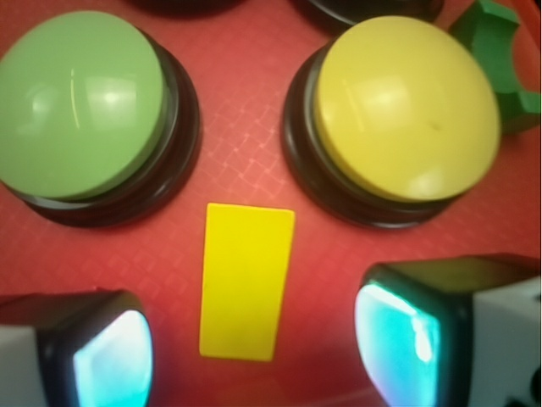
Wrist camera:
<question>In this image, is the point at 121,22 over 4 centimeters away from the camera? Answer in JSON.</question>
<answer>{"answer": true}</answer>
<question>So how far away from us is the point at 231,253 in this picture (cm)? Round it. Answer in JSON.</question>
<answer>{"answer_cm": 10}</answer>
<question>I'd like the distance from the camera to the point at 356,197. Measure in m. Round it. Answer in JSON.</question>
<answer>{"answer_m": 0.10}</answer>
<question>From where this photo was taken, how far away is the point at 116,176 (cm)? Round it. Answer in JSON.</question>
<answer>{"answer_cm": 9}</answer>
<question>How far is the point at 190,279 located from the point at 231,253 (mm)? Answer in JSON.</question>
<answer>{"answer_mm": 29}</answer>
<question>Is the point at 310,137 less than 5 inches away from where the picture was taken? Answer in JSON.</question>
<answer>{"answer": true}</answer>
